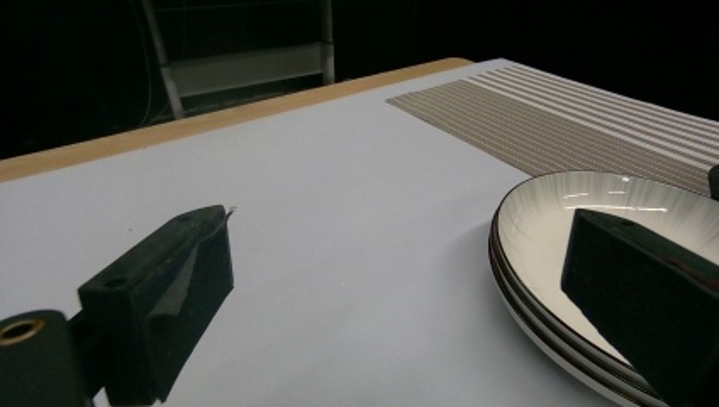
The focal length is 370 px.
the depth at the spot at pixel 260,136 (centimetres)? about 41 cm
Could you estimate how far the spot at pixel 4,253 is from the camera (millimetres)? about 262 mm
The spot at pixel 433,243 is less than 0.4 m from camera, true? yes
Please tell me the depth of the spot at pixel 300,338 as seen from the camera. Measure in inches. about 8 in
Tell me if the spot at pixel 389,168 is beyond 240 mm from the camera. yes
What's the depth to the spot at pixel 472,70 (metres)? about 0.60 m
